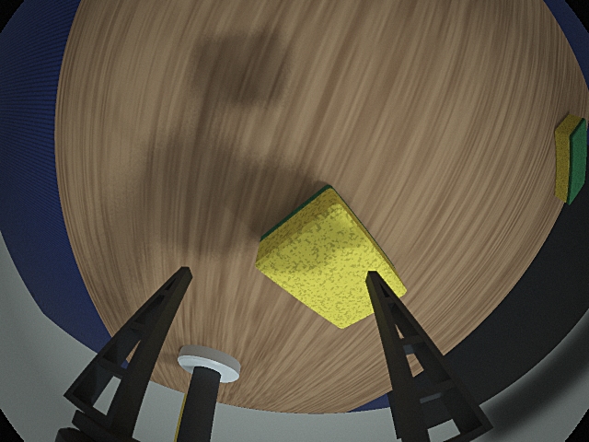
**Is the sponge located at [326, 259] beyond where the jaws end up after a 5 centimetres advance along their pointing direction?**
no

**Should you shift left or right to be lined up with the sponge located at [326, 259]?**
right

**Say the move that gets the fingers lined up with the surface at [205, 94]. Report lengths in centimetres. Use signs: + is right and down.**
-4.3, -8.1

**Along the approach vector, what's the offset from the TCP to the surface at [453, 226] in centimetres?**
5.9

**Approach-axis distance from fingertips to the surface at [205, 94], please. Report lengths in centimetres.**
5.5

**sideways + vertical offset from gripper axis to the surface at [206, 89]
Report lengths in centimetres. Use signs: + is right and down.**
-4.3, -8.3

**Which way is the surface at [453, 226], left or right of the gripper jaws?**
right

